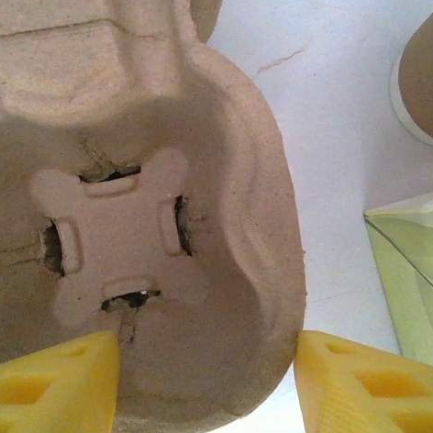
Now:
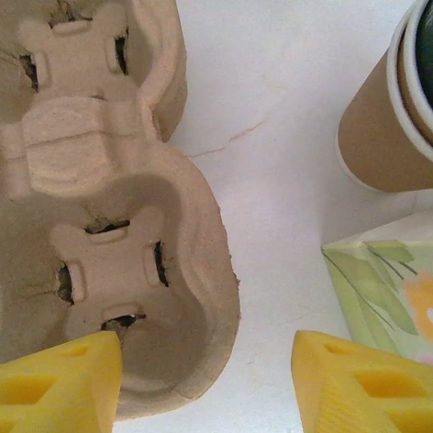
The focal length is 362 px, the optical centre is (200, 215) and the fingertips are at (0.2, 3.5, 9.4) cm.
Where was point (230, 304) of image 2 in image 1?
[298, 286]
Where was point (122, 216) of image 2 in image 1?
[132, 161]
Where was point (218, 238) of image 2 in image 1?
[285, 192]
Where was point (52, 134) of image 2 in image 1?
[35, 20]
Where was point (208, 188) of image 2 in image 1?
[272, 117]
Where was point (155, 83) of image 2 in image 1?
out of view
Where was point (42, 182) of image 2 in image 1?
[19, 97]
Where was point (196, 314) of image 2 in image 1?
[240, 297]
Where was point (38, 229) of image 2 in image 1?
[13, 173]
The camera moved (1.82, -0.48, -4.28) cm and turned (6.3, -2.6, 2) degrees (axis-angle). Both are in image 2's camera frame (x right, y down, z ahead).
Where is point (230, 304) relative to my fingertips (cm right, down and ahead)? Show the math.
Match in image 1: (298, 286)
Lens distortion: small
Without the rotation = (298, 286) rotated by (-6.3, 2.6, -2) degrees = (322, 326)
Shift in x = 322 - 230 = 92 px
Pixels from centre = 322 - 200 = 122 px
Depth = (focal length * move right - pixels from centre * move ahead) / shift = (362 * 1.82 - 122 * (-4.28)) / 92 = (658.84 - (-522.16)) / 92 = 1181 / 92 = 12.8 cm
Right of the camera = (x - centre x) * depth / focal length = (230 - 200) * 12.8 / 362 = 1.1 cm
Down from the camera = (y - centre y) * depth / focal length = (304 - 215) * 12.8 / 362 = 3.1 cm
Offset = (right, down, depth) - fingertips = (1.1, 3.1, 12.8) - (0.2, 3.5, 9.4) = (0.9, -0.4, 3.4) cm
Between the fingers? no
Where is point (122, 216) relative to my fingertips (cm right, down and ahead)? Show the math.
Match in image 1: (132, 161)
Lens distortion: small
Without the rotation = (132, 161) rotated by (-6.3, 2.6, -2) degrees = (148, 204)
Shift in x = 148 - 122 = 26 px
Pixels from centre = 148 - 200 = -52 px
Depth = (focal length * move right - pixels from centre * move ahead) / shift = (362 * 1.82 - (-52) * (-4.28)) / 26 = (658.84 - 222.56) / 26 = 436.28 / 26 = 16.8 cm
Right of the camera = (x - centre x) * depth / focal length = (122 - 200) * 16.8 / 362 = -3.6 cm
Down from the camera = (y - centre y) * depth / focal length = (216 - 215) * 16.8 / 362 = 0.0 cm
Offset = (right, down, depth) - fingertips = (-3.6, 0.0, 16.8) - (0.2, 3.5, 9.4) = (-3.8, -3.5, 7.4) cm
Between the fingers? no
